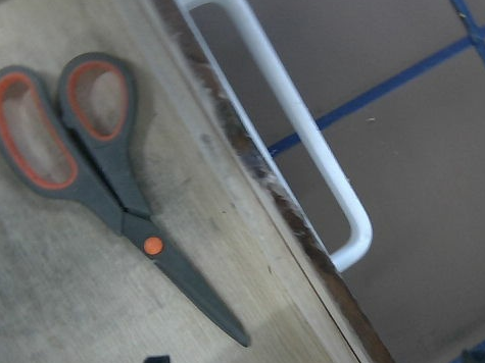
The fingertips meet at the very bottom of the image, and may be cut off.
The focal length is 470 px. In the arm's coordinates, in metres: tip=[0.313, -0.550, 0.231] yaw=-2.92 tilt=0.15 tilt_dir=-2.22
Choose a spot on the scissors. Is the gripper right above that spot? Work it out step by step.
Scissors: pixel (84, 146)
Spot straight below the gripper: (276, 289)
Offset right in the picture: about -0.103 m
Offset up in the picture: about 0.084 m
Picture right, in the arm's axes = (cos(yaw), sin(yaw)) = (cos(-2.92), sin(-2.92)) = (-0.976, -0.220)
Picture up, in the arm's axes = (-sin(yaw), cos(yaw)) = (0.220, -0.976)
Move = offset right * picture right + offset up * picture up = -0.103 * (-0.976, -0.220) + 0.084 * (0.220, -0.976) = (0.119, -0.059) m
Target = tip + move = (0.313, -0.550) + (0.119, -0.059) = (0.432, -0.609) m
Length of the move = sqrt(0.119^2 + (-0.059)^2) = 0.133 m
Lined up (within 0.02 m)? 0.133 >= 0.02, so no
